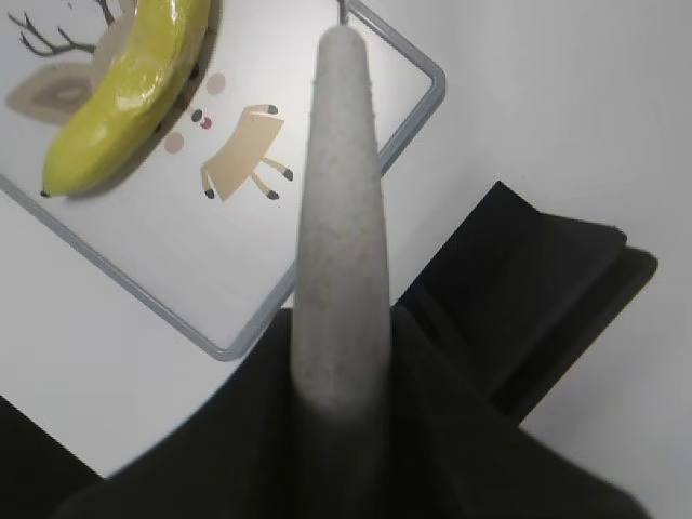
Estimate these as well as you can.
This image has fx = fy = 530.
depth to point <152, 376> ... 35 cm
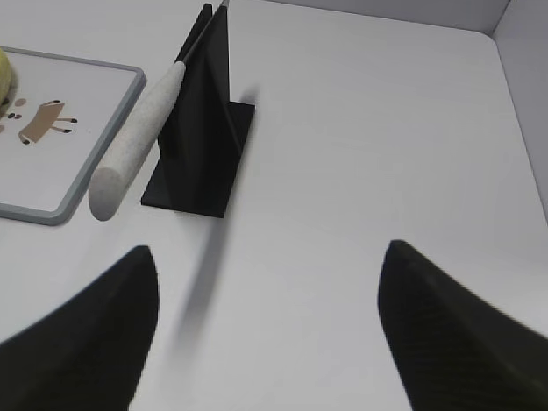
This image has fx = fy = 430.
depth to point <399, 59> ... 56 cm
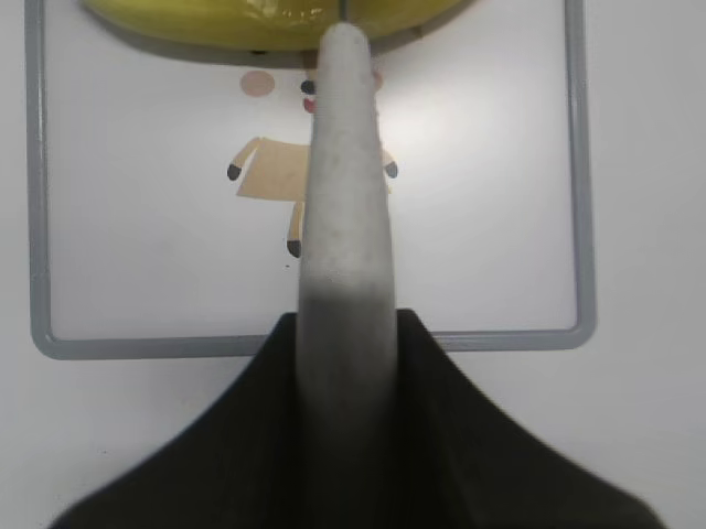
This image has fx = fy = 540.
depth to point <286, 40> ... 20 cm
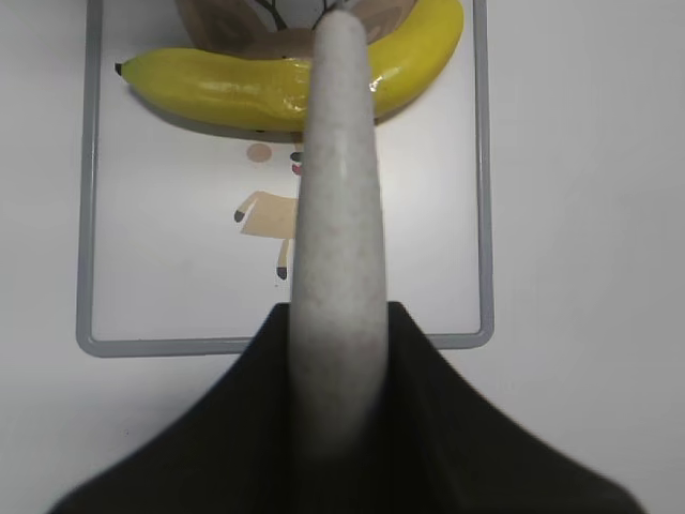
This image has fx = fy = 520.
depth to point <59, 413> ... 28 cm
